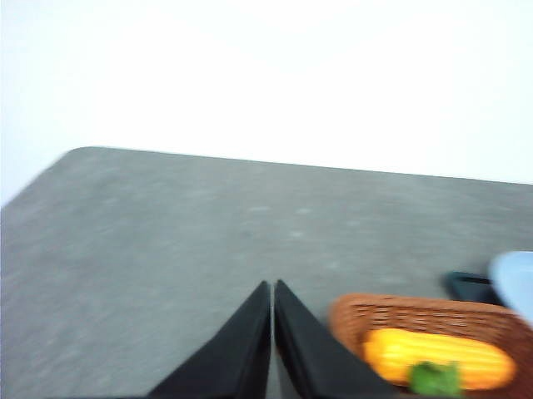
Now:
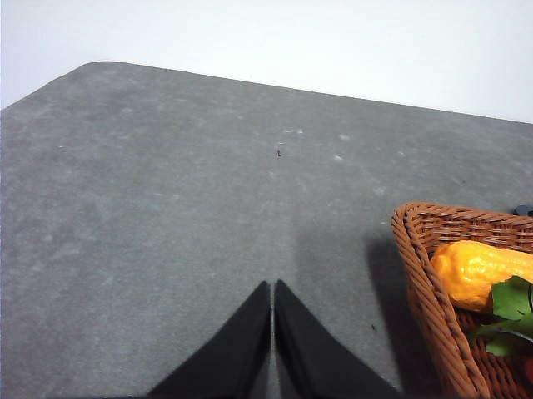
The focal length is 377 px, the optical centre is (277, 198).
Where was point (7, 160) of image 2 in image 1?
[7, 267]
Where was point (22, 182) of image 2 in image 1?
[23, 288]
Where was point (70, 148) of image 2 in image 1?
[61, 248]
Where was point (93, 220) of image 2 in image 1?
[86, 322]
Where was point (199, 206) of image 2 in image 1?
[176, 297]
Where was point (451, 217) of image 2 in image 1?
[382, 305]
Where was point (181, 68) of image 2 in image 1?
[157, 149]
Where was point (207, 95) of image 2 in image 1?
[181, 176]
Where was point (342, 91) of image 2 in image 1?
[303, 160]
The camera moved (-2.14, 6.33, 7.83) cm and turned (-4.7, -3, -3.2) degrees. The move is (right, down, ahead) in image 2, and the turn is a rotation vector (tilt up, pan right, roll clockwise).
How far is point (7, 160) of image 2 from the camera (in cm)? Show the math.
Same point in image 1: (7, 267)
Lens distortion: small
Corrected for the turn = (7, 267) rotated by (4.7, 3, 3.2) degrees = (36, 220)
Parallax in y = 220 - 160 = 60 px
Pixels from centre = 220 - 198 = 22 px
Depth = (focal length · move down - pixels from centre · move ahead) / parallax = (377 · 6.33 - 22 · 7.83) / 60 = (2386.41 - 172.26) / 60 = 2214.15 / 60 = 36.9 cm
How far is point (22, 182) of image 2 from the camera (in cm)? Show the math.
Same point in image 1: (23, 288)
Lens distortion: small
Corrected for the turn = (23, 288) rotated by (4.7, 3, 3.2) degrees = (51, 240)
Parallax in y = 240 - 182 = 58 px
Pixels from centre = 240 - 198 = 42 px
Depth = (focal length · move down - pixels from centre · move ahead) / parallax = (377 · 6.33 - 42 · 7.83) / 58 = (2386.41 - 328.86) / 58 = 2057.55 / 58 = 35.5 cm
